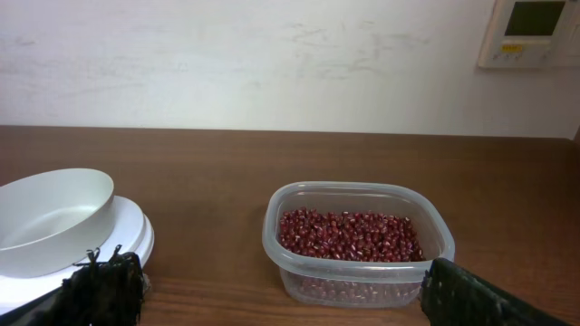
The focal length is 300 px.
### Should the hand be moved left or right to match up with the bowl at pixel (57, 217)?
left

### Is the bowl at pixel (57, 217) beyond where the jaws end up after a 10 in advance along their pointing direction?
nope

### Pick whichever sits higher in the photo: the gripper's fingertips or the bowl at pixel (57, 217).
the bowl at pixel (57, 217)

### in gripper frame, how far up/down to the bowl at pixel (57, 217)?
down: 4.4 in

